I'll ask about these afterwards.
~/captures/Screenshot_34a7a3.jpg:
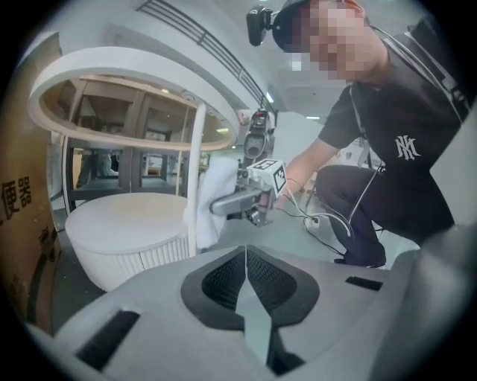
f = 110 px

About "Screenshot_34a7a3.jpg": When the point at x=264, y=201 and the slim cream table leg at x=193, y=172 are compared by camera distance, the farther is the point at x=264, y=201.
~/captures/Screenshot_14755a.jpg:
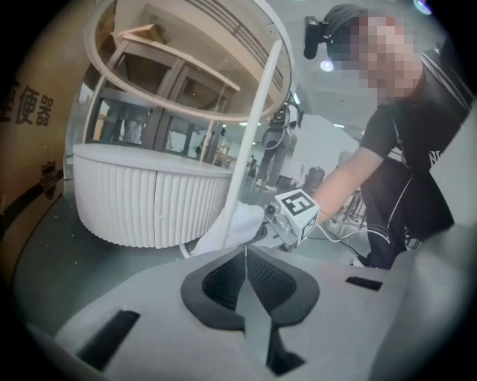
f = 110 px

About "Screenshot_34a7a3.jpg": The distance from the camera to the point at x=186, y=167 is 30.1 inches.
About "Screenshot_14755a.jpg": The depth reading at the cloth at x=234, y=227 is 5.9 inches.
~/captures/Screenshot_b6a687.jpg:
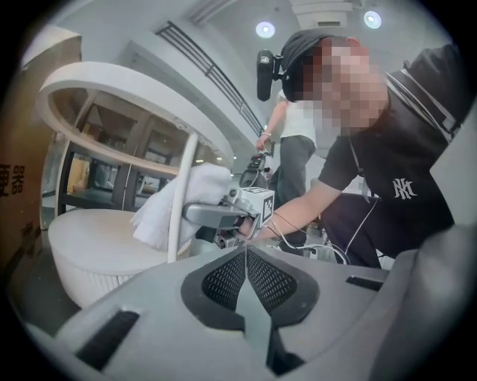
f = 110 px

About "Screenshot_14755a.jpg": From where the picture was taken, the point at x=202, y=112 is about 21.0 inches away.
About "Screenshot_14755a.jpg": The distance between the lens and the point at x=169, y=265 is 2.5 inches.
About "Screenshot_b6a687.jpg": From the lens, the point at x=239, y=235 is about 8.2 inches away.
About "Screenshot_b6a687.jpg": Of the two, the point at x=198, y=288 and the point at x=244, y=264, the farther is the point at x=244, y=264.
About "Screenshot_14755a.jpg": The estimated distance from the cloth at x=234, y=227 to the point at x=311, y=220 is 5.6 inches.
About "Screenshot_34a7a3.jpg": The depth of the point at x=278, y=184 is 9.8 inches.
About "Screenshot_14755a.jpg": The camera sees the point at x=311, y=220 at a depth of 7.2 inches.
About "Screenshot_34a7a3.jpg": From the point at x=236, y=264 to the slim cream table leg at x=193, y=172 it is 4.9 inches.
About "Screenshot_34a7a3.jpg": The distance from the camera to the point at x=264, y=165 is 10.0 inches.
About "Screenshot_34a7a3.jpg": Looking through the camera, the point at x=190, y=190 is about 6.1 inches away.
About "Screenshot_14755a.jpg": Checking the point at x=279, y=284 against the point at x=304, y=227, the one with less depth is the point at x=279, y=284.
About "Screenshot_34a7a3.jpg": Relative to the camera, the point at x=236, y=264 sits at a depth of 3.5 inches.
